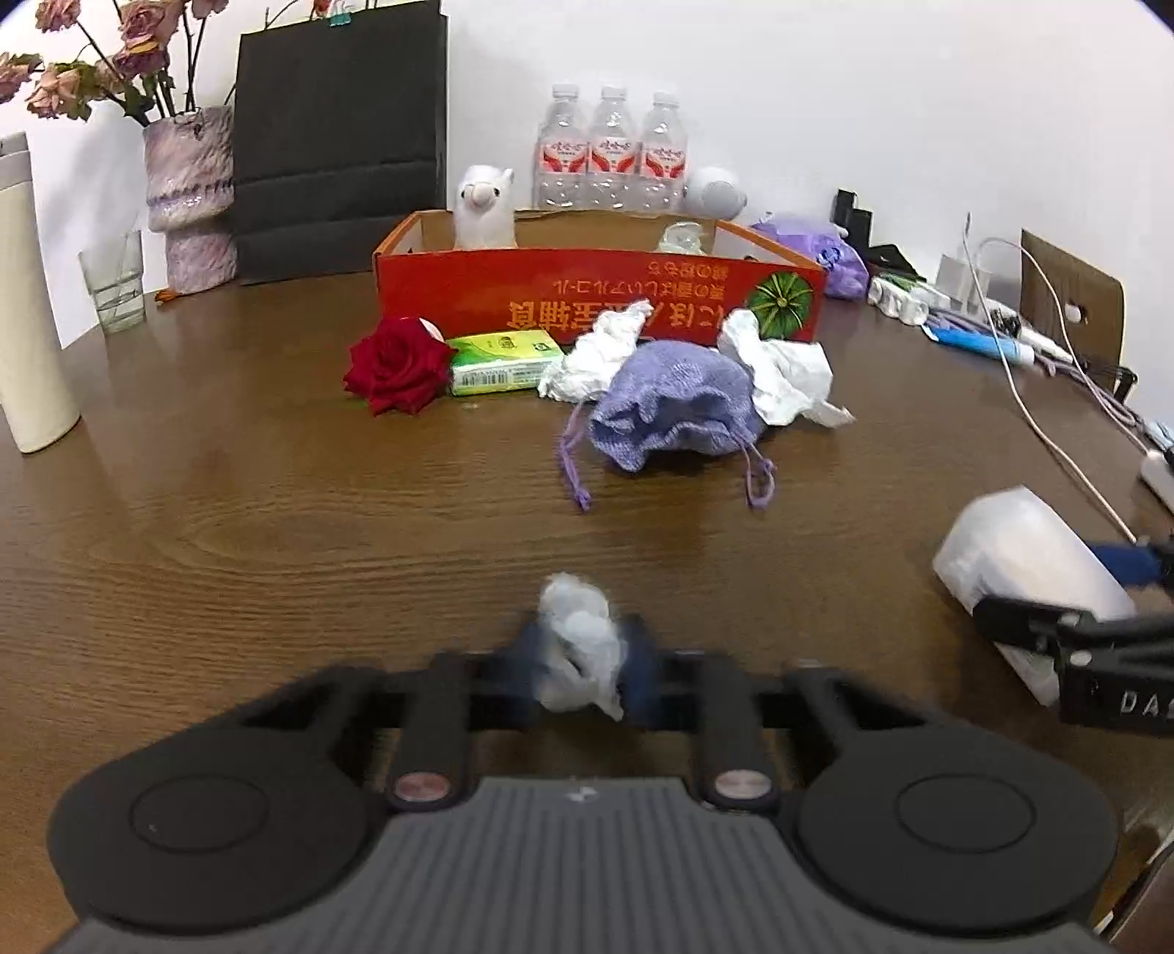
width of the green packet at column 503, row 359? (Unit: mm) 62mm, roughly.
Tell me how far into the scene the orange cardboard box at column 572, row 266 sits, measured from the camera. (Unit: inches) About 13.0in from the camera.
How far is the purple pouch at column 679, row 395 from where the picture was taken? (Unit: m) It's roughly 0.217m from the lens.
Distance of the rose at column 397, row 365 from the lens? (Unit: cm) The depth is 27.1cm.
